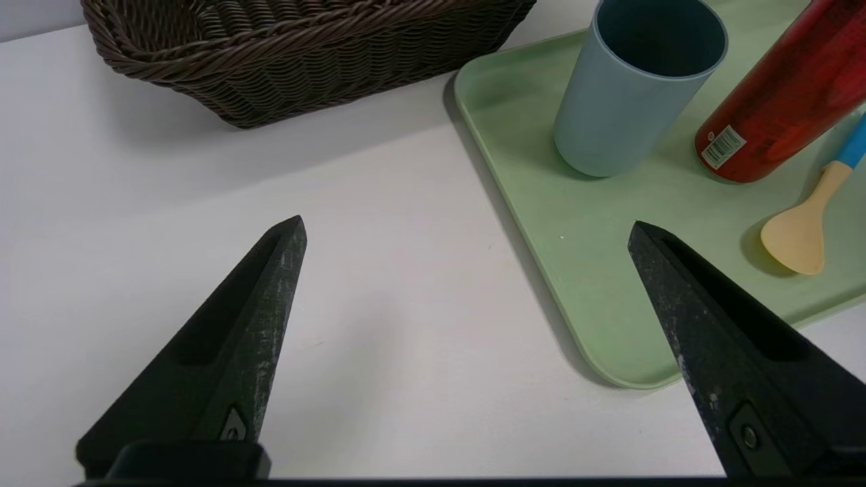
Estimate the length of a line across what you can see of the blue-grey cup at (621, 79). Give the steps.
Real size: about 6.5 cm
Opposite edges: (575, 61), (686, 104)
Size in pixels = sqrt((686 - 575)^2 + (104 - 61)^2) = 119 px
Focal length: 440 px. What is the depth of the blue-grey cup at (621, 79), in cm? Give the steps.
Distance from the camera = focal length * real size / size in pixels = 440 * 6.5 / 119 = 24.0 cm
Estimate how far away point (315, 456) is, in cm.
24.0
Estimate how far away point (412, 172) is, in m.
0.32
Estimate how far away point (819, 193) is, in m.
0.30
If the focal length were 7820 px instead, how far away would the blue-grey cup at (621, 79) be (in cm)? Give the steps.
Distance from the camera = focal length * real size / size in pixels = 7820 * 6.5 / 119 = 427.1 cm
